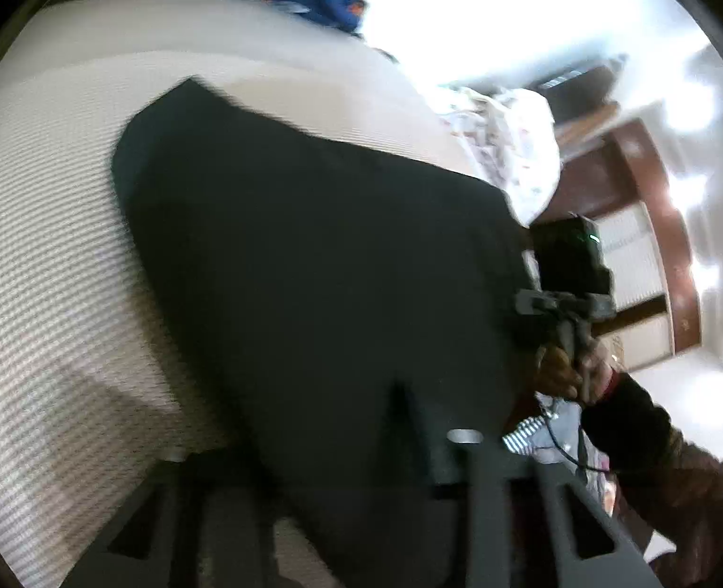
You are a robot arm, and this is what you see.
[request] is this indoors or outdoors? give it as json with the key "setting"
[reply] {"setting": "indoors"}
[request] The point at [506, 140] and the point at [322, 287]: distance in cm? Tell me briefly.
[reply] About 97.2 cm apart.
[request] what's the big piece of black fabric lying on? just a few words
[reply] a light, ribbed-looking surface
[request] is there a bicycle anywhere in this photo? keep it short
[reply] no, no bicycle
